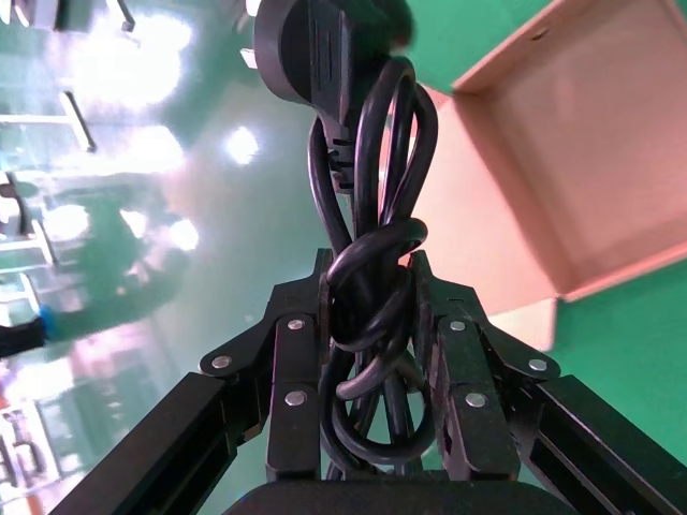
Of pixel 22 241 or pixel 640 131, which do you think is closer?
pixel 640 131

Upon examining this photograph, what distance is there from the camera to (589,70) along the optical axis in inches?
16.27

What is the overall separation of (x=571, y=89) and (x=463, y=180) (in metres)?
0.13

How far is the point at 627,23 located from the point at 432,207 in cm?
24.6

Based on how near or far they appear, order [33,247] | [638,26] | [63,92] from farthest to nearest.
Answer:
[33,247] > [63,92] > [638,26]

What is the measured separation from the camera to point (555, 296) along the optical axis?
0.43 m

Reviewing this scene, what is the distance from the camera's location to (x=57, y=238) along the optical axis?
11.711 feet

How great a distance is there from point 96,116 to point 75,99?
35.3 centimetres

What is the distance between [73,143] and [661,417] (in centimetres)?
344.5

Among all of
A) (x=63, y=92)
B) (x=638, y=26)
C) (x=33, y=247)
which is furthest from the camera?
(x=33, y=247)

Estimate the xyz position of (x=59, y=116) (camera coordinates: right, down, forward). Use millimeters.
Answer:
(-1932, -961, 3171)

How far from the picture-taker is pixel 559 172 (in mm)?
447

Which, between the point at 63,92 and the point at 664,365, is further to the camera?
the point at 63,92

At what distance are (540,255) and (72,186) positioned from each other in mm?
3441

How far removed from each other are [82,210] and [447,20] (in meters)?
3.23

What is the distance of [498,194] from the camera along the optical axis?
448 millimetres

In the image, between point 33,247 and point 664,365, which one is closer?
point 664,365

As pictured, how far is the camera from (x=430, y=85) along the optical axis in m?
0.52

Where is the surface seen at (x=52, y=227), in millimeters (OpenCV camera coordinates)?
(-2258, -228, 3604)

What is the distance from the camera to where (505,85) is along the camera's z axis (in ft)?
1.53

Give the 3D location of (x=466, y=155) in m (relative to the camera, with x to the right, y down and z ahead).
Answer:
(0.122, -0.102, 0.466)

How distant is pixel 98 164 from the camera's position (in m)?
2.80

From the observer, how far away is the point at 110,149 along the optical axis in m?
2.66
